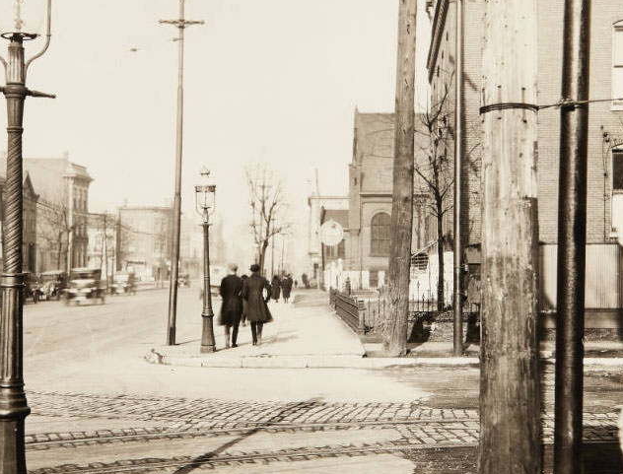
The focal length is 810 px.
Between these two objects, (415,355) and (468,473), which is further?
(415,355)

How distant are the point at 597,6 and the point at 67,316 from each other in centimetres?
2219

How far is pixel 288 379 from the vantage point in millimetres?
13866

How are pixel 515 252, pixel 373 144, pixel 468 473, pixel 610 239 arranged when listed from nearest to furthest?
1. pixel 515 252
2. pixel 468 473
3. pixel 610 239
4. pixel 373 144

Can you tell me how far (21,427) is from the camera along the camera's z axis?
4.82 m

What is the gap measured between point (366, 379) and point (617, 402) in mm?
4239

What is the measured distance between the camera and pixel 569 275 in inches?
212

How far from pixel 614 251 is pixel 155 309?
950 inches

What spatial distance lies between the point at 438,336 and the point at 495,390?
14617mm

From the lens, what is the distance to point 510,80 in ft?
16.3

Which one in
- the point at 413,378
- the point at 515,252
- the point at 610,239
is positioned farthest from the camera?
the point at 610,239

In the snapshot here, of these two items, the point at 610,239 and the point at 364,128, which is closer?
the point at 610,239

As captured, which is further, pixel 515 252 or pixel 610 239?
pixel 610 239

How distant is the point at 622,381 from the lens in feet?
44.1

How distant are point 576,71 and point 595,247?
1530 centimetres

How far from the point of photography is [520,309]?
494cm

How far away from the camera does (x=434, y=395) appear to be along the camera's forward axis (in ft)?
38.6

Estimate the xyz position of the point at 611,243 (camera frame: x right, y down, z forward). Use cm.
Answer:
(739, 17, 2025)

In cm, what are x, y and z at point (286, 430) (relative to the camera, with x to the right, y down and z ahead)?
(-28, 217, 907)

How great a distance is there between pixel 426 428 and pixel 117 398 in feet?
15.9

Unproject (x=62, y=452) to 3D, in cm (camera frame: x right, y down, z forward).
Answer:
(-244, 212, 786)

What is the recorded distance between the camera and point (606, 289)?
19.5 meters

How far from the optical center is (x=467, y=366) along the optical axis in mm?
15980
